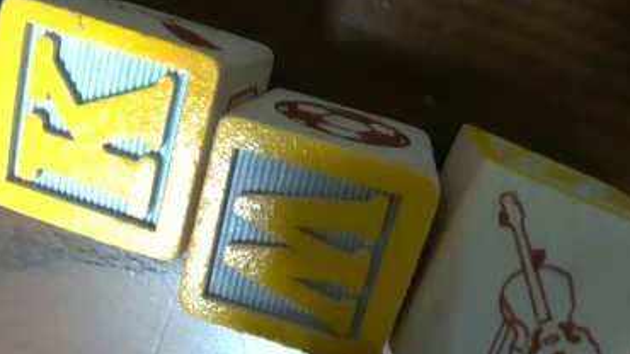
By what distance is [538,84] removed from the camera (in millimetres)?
91

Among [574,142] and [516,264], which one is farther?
[574,142]

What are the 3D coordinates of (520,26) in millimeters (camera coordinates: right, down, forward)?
(34, -25, 89)

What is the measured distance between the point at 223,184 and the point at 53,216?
0.03 metres

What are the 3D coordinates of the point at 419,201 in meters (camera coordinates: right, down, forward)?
(0.013, 0.003, 0.068)

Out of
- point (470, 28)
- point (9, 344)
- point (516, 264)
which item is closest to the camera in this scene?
point (516, 264)

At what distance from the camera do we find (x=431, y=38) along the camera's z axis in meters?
0.09

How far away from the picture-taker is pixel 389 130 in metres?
0.08

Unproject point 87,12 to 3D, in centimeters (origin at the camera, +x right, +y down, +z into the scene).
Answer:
(-3.0, -2.2, 7.4)

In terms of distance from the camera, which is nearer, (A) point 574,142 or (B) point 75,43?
(B) point 75,43

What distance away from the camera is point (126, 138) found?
7.3 cm

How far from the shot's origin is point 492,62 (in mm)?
91

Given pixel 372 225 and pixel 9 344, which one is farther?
pixel 9 344

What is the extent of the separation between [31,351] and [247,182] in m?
0.08

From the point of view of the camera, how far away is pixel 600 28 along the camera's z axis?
3.44 inches

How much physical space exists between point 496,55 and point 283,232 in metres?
0.05

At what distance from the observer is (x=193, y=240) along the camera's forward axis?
7.4 cm

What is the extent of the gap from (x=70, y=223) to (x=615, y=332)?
7.4cm

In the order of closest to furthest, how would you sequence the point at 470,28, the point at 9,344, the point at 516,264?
the point at 516,264 → the point at 470,28 → the point at 9,344

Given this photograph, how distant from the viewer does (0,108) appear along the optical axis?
2.95 inches

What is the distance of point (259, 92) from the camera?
0.09m

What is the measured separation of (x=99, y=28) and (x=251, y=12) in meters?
0.03
